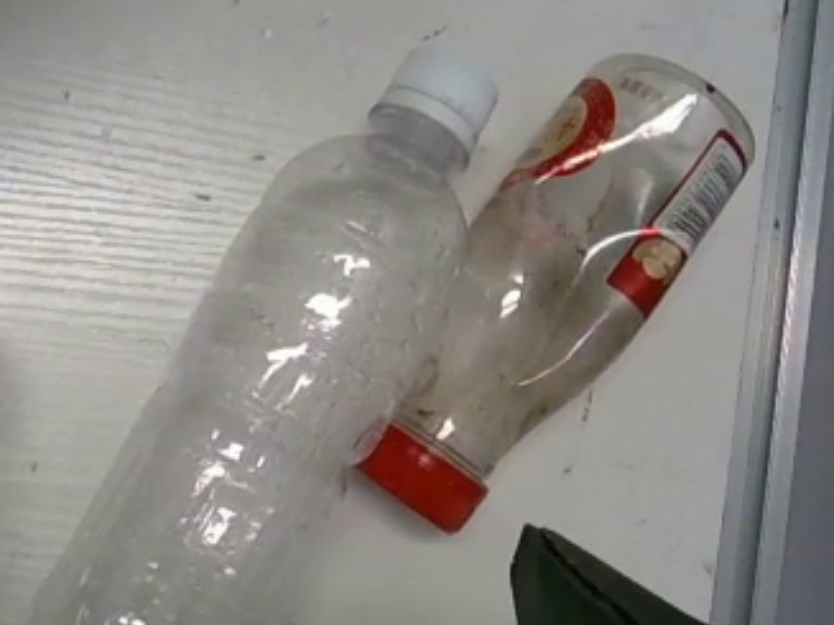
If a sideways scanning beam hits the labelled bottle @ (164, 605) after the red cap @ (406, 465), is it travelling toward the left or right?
left
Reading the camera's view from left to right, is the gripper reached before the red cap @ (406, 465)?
yes
